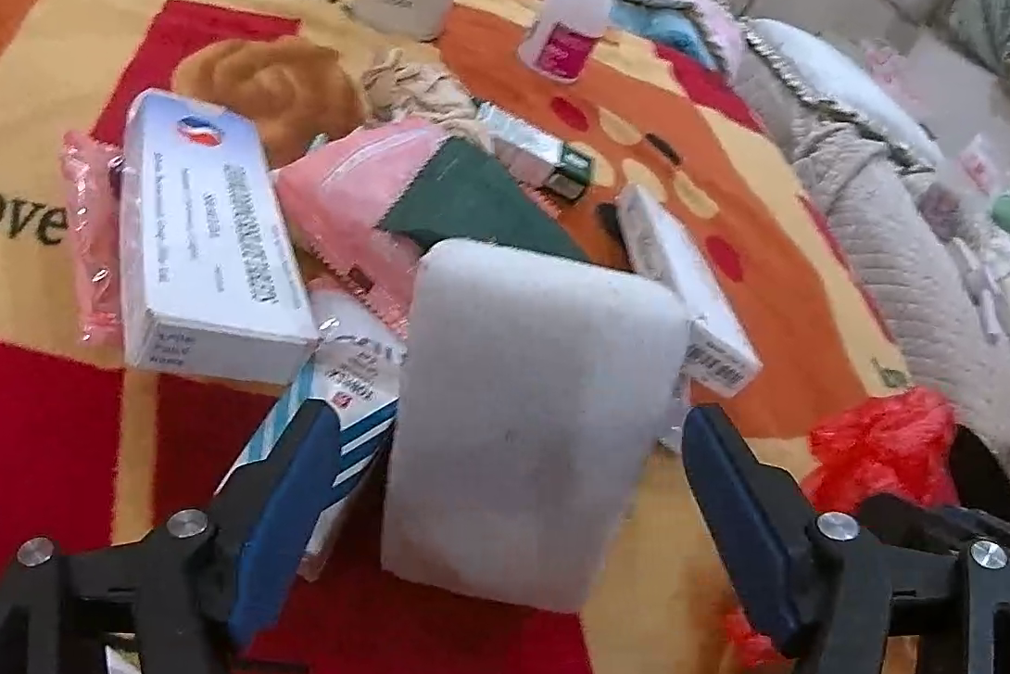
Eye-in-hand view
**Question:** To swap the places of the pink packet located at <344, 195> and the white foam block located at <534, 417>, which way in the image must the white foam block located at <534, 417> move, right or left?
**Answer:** left

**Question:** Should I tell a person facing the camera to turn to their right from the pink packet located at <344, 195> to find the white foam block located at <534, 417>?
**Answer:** no

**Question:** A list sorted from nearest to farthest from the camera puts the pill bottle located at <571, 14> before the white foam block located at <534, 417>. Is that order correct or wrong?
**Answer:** wrong

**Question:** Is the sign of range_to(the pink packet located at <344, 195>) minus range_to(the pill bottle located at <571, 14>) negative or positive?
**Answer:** negative

